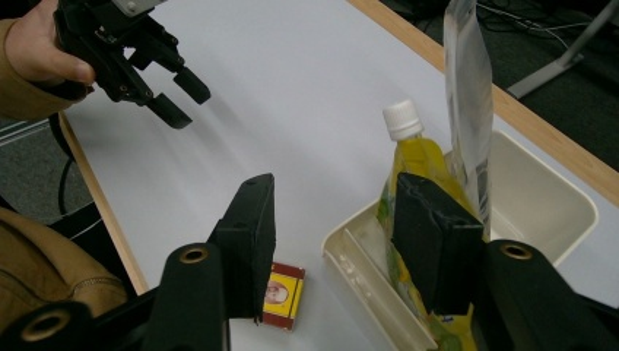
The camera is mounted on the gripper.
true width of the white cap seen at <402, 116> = 2 centimeters
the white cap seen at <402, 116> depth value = 19 centimeters
